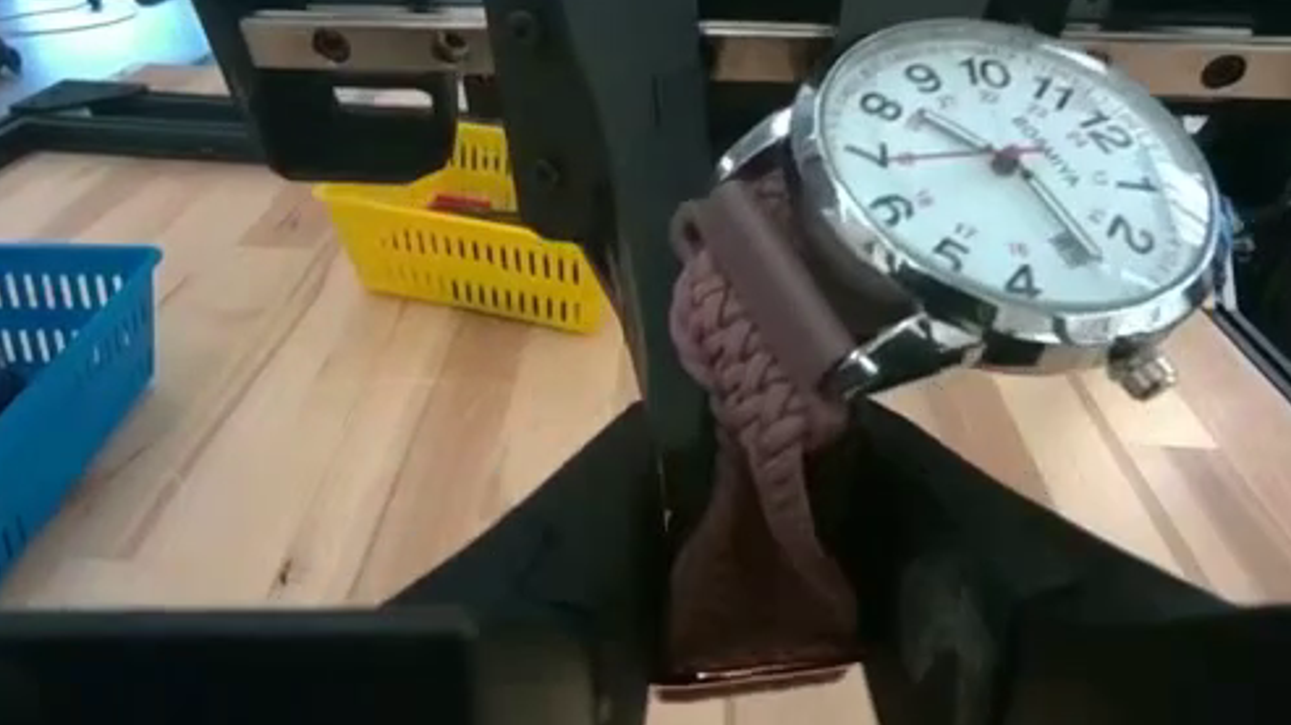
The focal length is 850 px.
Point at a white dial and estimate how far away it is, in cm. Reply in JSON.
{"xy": [1019, 168], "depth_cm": 7.4}
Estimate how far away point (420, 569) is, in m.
0.287
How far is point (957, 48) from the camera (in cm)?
8.2
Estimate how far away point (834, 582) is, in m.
0.085
